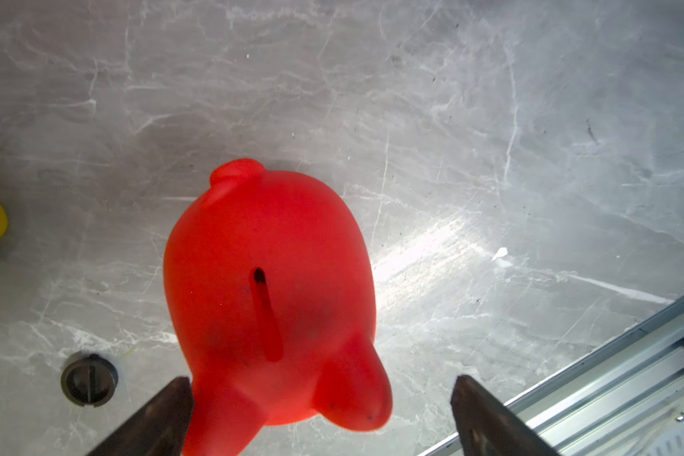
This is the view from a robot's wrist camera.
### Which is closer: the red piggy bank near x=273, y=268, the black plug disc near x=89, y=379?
The red piggy bank.

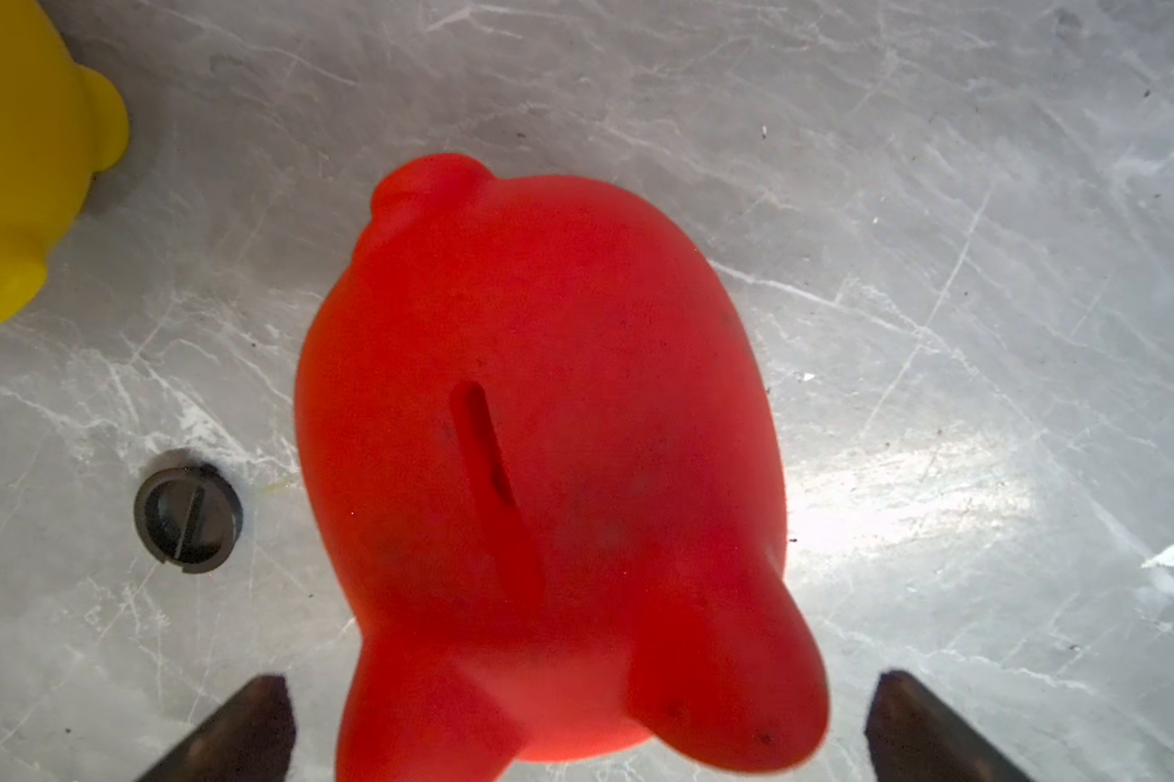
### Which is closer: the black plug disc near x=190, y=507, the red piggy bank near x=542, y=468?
The red piggy bank.

